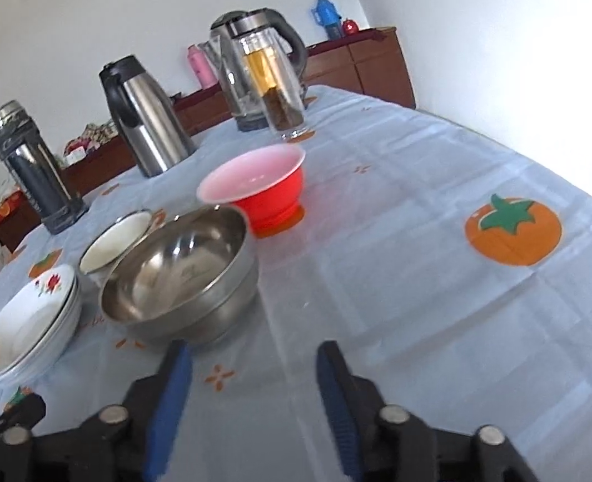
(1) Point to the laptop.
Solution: I can't tell, because I don't see any laptop.
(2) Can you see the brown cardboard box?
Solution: nope
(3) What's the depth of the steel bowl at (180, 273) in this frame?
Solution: 26.0 cm
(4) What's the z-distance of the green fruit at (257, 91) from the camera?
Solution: I don't see a green fruit.
